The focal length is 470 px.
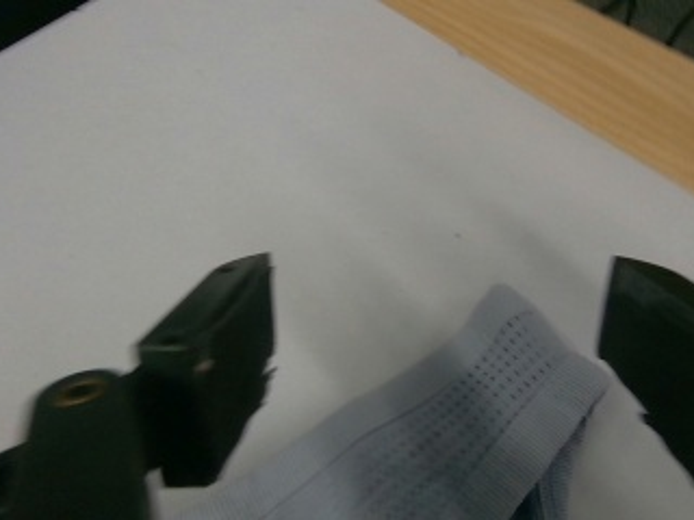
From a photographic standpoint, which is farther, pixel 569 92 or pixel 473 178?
pixel 569 92

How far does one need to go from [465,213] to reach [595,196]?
0.187 feet

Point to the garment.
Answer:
(484,408)

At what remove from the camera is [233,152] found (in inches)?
9.20

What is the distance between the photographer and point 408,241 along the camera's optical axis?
0.20 m

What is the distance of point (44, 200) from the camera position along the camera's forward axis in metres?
0.24

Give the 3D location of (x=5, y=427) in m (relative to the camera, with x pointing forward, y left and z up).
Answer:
(0.186, 0.126, -0.062)

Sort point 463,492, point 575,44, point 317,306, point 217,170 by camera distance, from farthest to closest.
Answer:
1. point 575,44
2. point 217,170
3. point 317,306
4. point 463,492

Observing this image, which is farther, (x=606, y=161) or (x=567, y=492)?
(x=606, y=161)

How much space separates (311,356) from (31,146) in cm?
18.9

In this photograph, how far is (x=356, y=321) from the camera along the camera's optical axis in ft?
0.61

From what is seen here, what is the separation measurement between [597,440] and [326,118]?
0.18 metres

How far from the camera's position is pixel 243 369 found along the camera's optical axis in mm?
79

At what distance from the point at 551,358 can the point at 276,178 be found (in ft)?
0.47

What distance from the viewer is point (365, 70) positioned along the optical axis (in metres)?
0.25

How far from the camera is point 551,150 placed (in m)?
0.21

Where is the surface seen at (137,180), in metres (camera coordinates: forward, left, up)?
(0.234, 0.099, 0.038)

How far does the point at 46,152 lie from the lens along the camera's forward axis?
250mm
